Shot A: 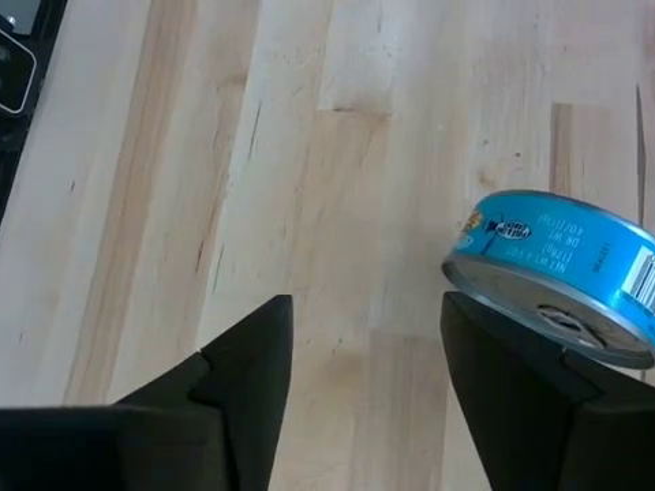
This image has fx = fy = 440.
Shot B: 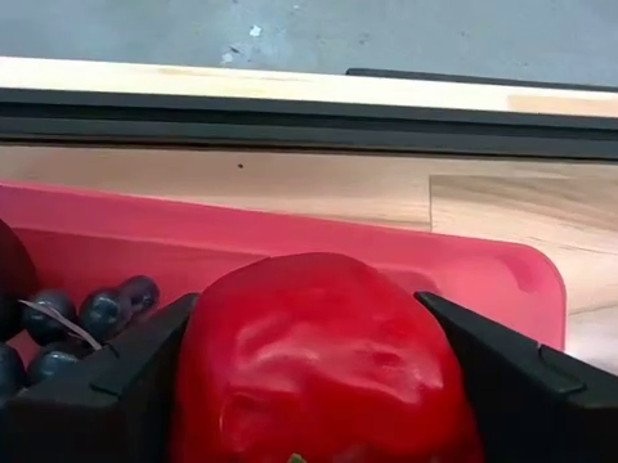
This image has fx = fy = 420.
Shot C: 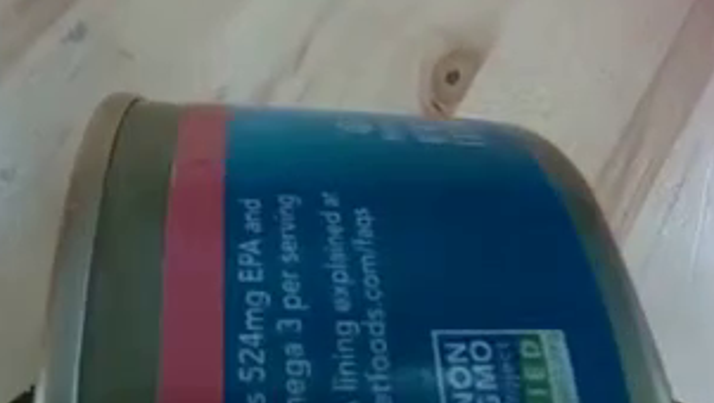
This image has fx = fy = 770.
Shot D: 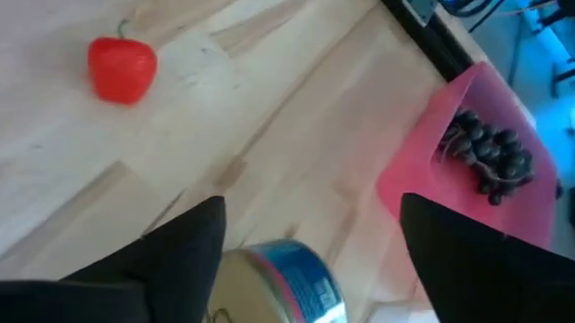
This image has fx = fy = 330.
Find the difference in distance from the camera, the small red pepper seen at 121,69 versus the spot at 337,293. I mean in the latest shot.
That's about 0.03 m.
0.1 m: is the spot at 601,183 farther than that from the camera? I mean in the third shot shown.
Yes
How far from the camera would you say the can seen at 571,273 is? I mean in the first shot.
0.14 m or so.
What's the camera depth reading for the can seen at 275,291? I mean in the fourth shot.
0.16 m from the camera.
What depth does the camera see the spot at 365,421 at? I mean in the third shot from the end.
Looks like 0.07 m.
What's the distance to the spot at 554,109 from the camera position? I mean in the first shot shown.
Approximately 0.24 m.
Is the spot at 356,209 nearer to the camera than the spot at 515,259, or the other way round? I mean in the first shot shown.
Going with the spot at 515,259.
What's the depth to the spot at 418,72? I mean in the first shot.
Roughly 0.26 m from the viewpoint.
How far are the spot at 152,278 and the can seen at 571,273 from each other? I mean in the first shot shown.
Estimated: 0.21 m.
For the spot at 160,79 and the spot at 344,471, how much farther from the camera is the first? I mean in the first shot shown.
Just about 0.06 m.
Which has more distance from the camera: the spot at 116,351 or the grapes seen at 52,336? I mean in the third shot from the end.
The grapes seen at 52,336 are more distant.
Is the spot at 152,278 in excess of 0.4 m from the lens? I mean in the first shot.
No
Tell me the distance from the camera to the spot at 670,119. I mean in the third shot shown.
I'd estimate 0.17 m.
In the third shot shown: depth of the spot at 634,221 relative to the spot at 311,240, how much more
The spot at 634,221 is farther by 0.10 m.
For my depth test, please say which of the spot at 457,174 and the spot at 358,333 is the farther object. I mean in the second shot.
Probably the spot at 457,174.
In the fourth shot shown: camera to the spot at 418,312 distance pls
That's 0.31 m.
